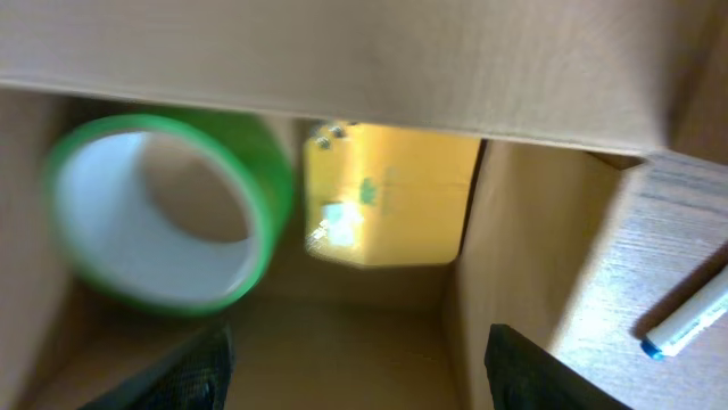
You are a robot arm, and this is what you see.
Query: In a horizontally flipped copy of this photo, which side would the tape roll at 175,272 be on compared with the marker at 701,311, right or left?
Result: Right
Query: Trimming the picture from its left side, which would disappear sooner: the marker at 701,311 or the tape roll at 175,272?
Result: The tape roll
